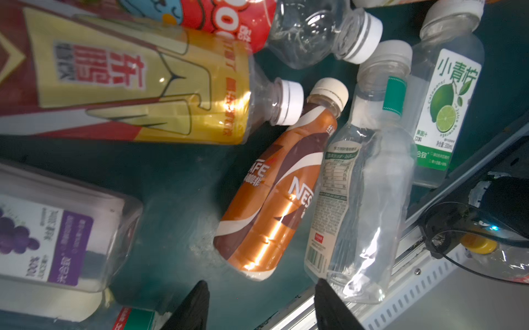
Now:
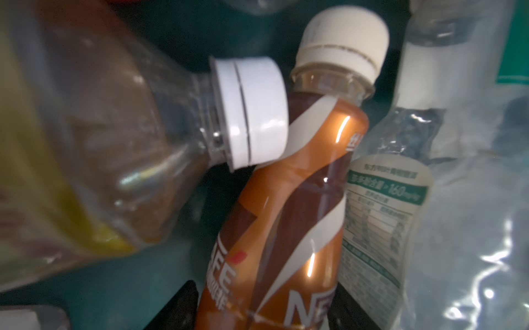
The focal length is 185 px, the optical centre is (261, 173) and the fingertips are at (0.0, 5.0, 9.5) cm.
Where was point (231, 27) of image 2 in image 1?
[283, 70]
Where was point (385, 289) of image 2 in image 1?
[340, 205]
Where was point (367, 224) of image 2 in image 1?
[333, 174]
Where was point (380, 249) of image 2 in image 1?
[339, 184]
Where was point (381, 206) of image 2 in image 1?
[340, 164]
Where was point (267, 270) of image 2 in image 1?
[285, 166]
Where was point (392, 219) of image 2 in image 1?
[344, 167]
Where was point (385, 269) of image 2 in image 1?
[341, 195]
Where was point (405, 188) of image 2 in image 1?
[351, 154]
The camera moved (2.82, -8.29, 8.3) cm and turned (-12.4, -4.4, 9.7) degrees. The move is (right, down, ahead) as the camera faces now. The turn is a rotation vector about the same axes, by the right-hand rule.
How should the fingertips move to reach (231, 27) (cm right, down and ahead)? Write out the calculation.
In image 1: (283, 70)
Lens distortion: small
Corrected for the turn = (283, 70) rotated by (12.4, 4.4, -9.7) degrees = (278, 4)
Parallax in x = 278 - 231 = 47 px
Pixels from centre = 278 - 261 = 17 px
Depth = (focal length * move right - pixels from centre * move ahead) / parallax = (185 * 2.82 - 17 * 8.3) / 47 = (521.7 - 141.1) / 47 = 380.6 / 47 = 8.1 cm
Right of the camera ~ -1.3 cm
Down from the camera ~ -6.0 cm
From the fingertips = (right, down, depth) - fingertips = (-1.3, -6.0, 8.1) - (0.0, 5.0, 9.5) = (-1.3, -11.0, -1.4) cm
Between the fingers? no
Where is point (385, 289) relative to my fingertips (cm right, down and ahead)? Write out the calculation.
In image 1: (340, 205)
Lens distortion: small
Corrected for the turn = (340, 205) rotated by (12.4, 4.4, -9.7) degrees = (358, 150)
Parallax in y = 150 - 289 = -139 px
Pixels from centre = 150 - 173 = -23 px
Depth = (focal length * move down - pixels from centre * move ahead) / parallax = (185 * (-8.29) - (-23) * 8.3) / (-139) = (-1533.65 - (-190.9)) / (-139) = -1342.75 / (-139) = 9.7 cm
Right of the camera ~ 6.5 cm
Down from the camera ~ 5.6 cm
From the fingertips = (right, down, depth) - fingertips = (6.5, 5.6, 9.7) - (0.0, 5.0, 9.5) = (6.5, 0.6, 0.2) cm
Between the fingers? no
